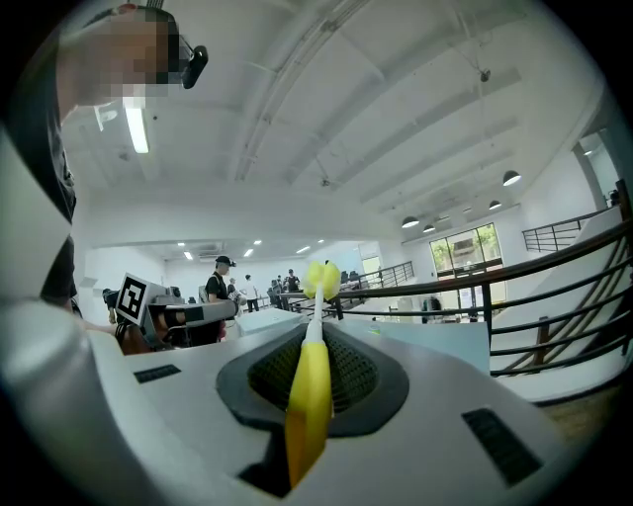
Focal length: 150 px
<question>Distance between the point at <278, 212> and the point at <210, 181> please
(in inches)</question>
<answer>65.1 in or so.</answer>
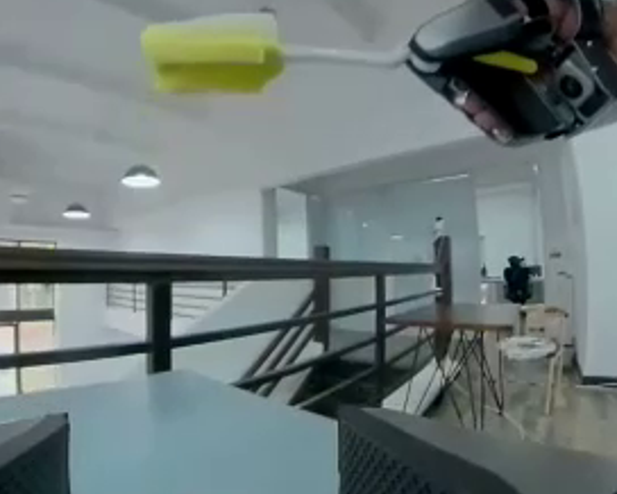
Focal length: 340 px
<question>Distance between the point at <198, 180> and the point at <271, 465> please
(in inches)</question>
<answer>220.8 in or so.</answer>
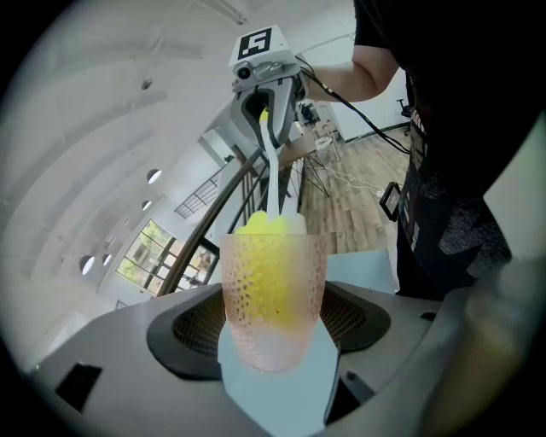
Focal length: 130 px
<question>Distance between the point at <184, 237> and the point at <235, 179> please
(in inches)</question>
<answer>289.8 in or so.</answer>
